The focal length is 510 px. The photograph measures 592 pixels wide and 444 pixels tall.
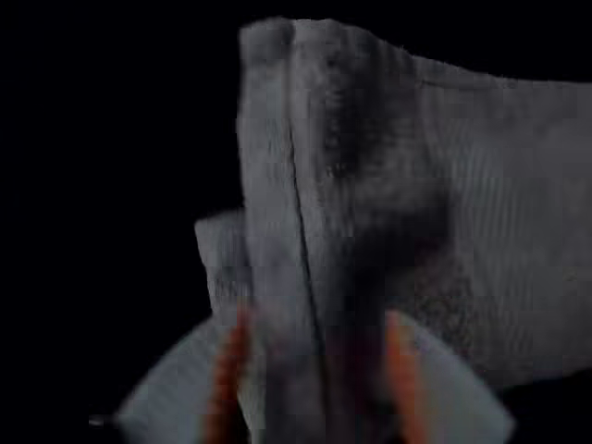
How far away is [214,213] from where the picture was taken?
158 mm

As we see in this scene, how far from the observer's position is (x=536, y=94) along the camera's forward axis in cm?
20.3

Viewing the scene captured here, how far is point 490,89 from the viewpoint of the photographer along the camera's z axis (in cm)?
20.5
